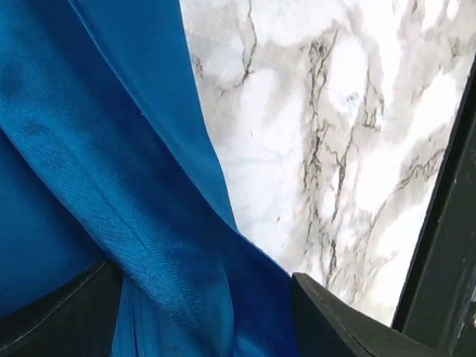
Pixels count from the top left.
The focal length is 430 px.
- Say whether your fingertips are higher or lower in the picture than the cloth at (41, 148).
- Lower.
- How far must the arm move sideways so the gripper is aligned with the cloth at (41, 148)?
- 48mm to the left.
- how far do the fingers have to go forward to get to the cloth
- 19mm.
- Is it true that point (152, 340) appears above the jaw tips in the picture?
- No.
